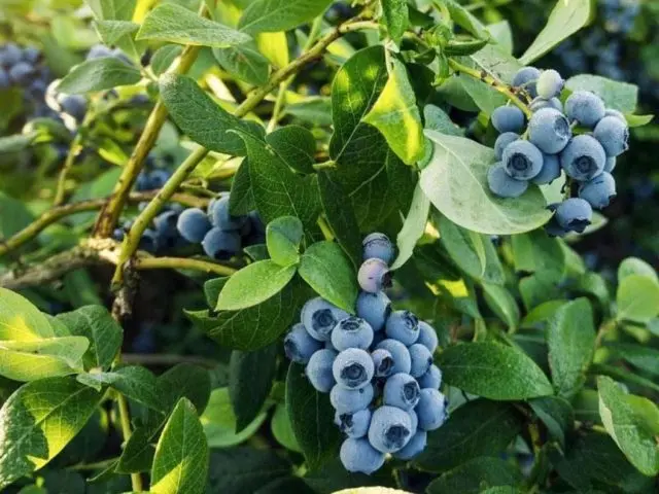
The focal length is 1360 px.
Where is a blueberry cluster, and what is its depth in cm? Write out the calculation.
Location: (373, 367)
Edge pixels: (365, 240), (395, 456)
Size in the image = √((395 − 365)² + (456 − 240)²) = 218 px
Physical size ≈ 7.8 cm
Distance from the camera = focal length × physical size / size in the image = 1360 × 7.8 / 218 = 48.7 cm
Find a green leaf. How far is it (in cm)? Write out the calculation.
Location: (473, 189)
Edge pixels: (425, 132), (533, 228)
Size in the image = √((533 − 425)² + (228 − 132)²) = 144 px
Physical size ≈ 5.1 cm
Distance from the camera = focal length × physical size / size in the image = 1360 × 5.1 / 144 = 48.2 cm
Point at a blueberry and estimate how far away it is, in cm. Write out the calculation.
Location: (321, 318)
Edge pixels: (307, 302), (331, 338)
Size in the image = √((331 − 307)² + (338 − 302)²) = 43 px
Physical size ≈ 1.5 cm
Distance from the camera = focal length × physical size / size in the image = 1360 × 1.5 / 43 = 47.4 cm
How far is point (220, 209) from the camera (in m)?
0.564
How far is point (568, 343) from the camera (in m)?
0.599
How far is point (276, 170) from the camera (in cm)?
49.2
